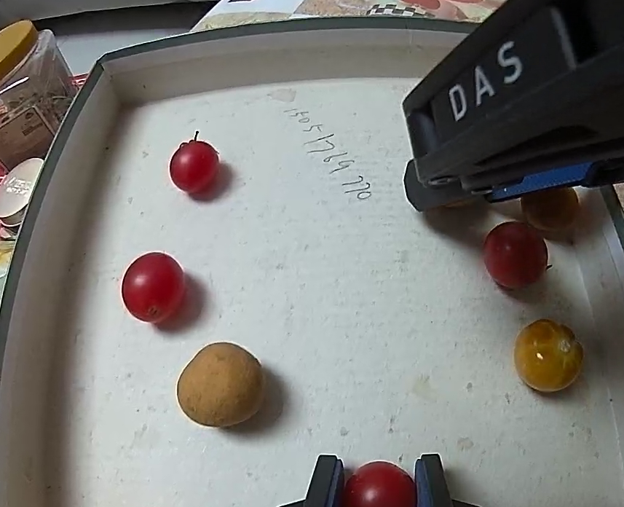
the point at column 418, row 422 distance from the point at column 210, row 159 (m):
0.121
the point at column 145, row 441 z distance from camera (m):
0.129
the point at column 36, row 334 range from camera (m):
0.139
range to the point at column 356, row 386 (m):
0.133
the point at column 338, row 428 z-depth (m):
0.126
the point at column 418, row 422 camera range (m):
0.125
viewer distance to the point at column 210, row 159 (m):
0.170
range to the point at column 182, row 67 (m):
0.204
